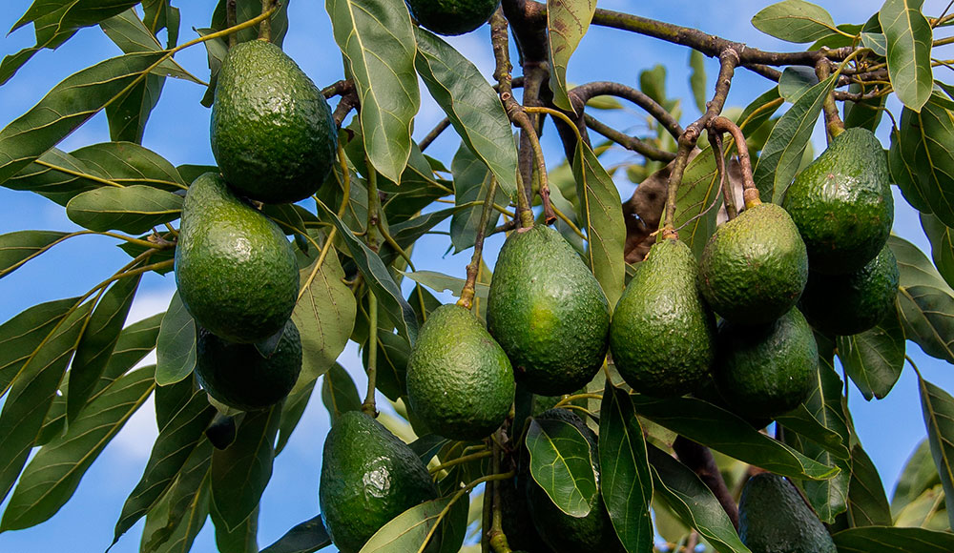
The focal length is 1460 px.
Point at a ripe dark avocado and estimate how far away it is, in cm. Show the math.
Location: (548, 313)
Endpoints: (527, 231), (567, 393)
Span in the image = √((567 − 527)² + (393 − 231)²) = 167 px
Physical span ≈ 10.1 cm
Depth = focal length × physical span ÷ span in the image = 1460 × 10.1 ÷ 167 = 88.3 cm
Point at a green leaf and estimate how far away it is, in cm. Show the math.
Location: (563, 465)
Endpoints: (541, 419), (586, 515)
Span in the image = √((586 − 541)² + (515 − 419)²) = 106 px
Physical span ≈ 6.5 cm
Depth = focal length × physical span ÷ span in the image = 1460 × 6.5 ÷ 106 = 89.5 cm
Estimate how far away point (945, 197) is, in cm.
103.1
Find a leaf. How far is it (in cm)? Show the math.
Location: (469, 107)
Endpoints: (418, 27), (515, 194)
Span in the image = √((515 − 418)² + (194 − 27)²) = 193 px
Physical span ≈ 12.2 cm
Depth = focal length × physical span ÷ span in the image = 1460 × 12.2 ÷ 193 = 92.3 cm
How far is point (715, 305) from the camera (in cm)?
86.7
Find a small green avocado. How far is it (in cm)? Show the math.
Location: (233, 264)
Endpoints: (198, 178), (261, 340)
Span in the image = √((261 − 198)² + (340 − 178)²) = 174 px
Physical span ≈ 10.2 cm
Depth = focal length × physical span ÷ span in the image = 1460 × 10.2 ÷ 174 = 85.6 cm
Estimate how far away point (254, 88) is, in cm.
87.5
